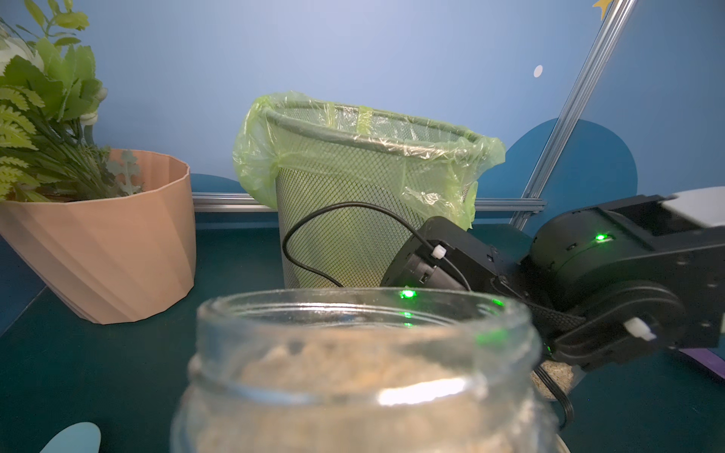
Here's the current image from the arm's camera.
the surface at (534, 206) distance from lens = 78.0 centimetres
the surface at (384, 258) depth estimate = 25.0 centimetres
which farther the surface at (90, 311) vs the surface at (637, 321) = the surface at (90, 311)
